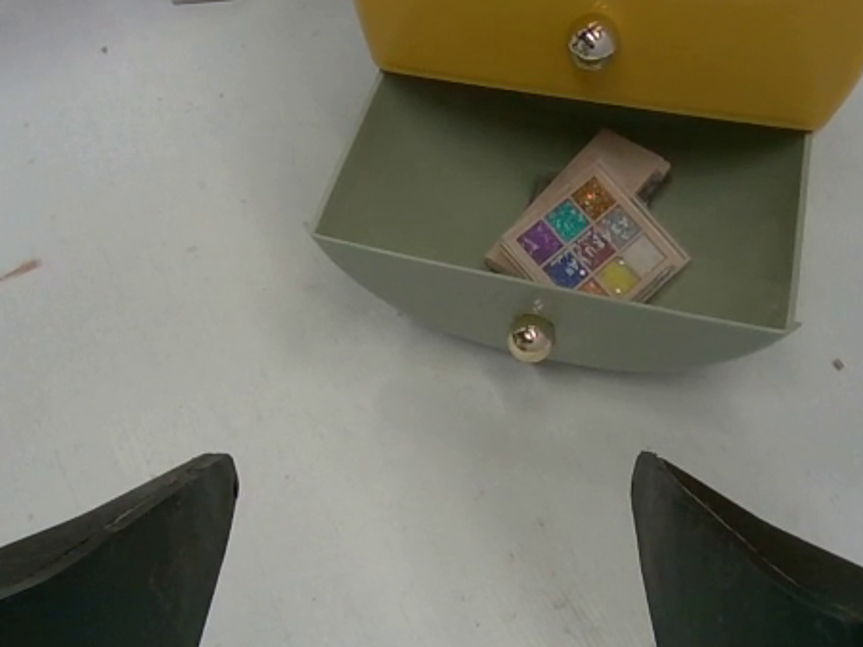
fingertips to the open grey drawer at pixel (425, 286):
21.6 centimetres
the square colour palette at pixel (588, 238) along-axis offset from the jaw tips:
21.8 centimetres
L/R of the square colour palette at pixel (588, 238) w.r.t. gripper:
right
